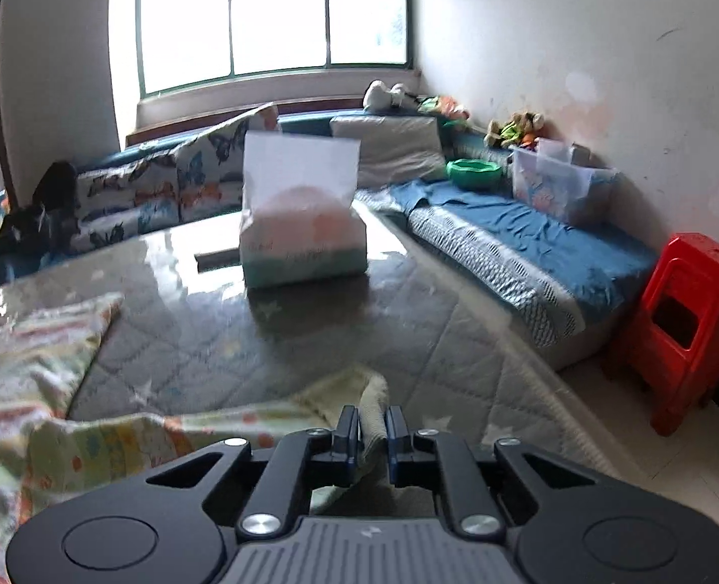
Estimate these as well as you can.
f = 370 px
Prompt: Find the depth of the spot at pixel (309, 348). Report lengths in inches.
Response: Approx. 10.6 in.

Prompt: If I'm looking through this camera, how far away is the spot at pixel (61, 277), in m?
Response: Approx. 0.418 m.

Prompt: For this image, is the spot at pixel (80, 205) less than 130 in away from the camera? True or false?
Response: True.

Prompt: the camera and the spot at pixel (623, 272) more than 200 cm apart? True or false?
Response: False.

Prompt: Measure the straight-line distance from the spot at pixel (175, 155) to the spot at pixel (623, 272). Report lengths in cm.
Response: Approx. 193.8 cm.

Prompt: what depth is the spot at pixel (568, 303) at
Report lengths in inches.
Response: Approx. 35.3 in.

